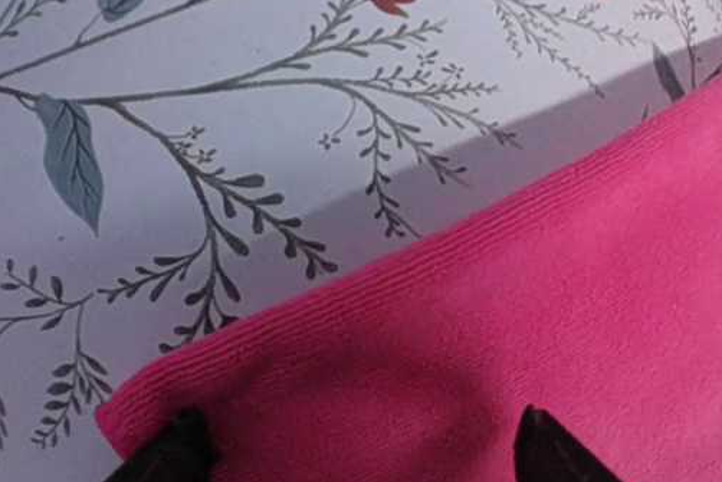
Left or right: where is the pink towel located at (639, 297) relative to the jaws? Use a full sentence.
To bring the tool in line with the pink towel located at (639, 297), nudge it right.
From the end effector's own viewpoint, up or down to point at the pink towel located at (639, 297)? Use a full sentence.
Aiming the end effector at the pink towel located at (639, 297) requires, in the camera image, a move up.
